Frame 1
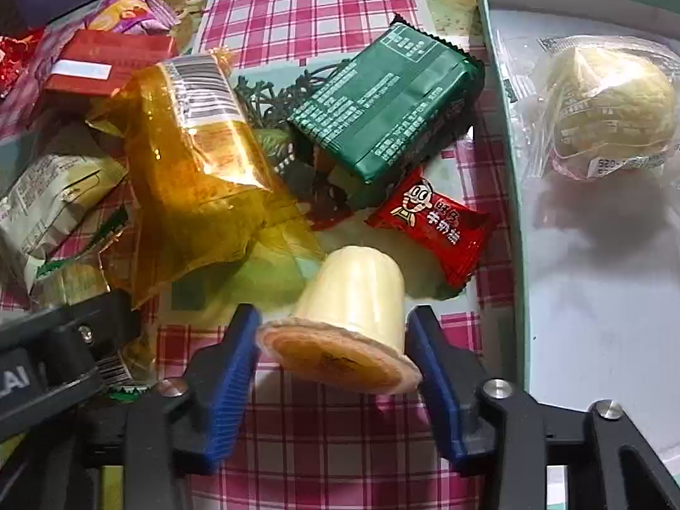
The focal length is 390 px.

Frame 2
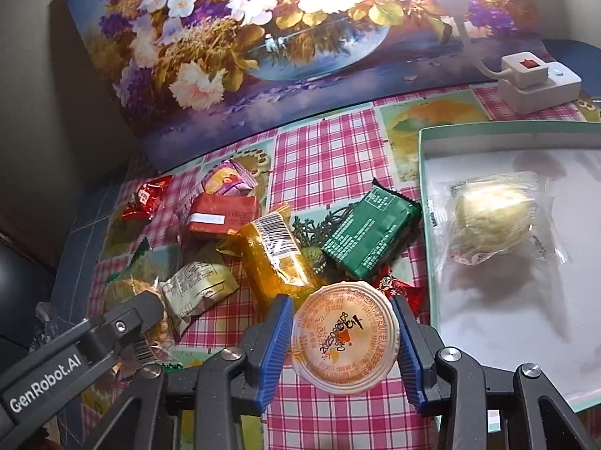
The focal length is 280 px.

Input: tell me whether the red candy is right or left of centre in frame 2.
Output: Left
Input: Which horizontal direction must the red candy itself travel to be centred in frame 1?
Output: Left
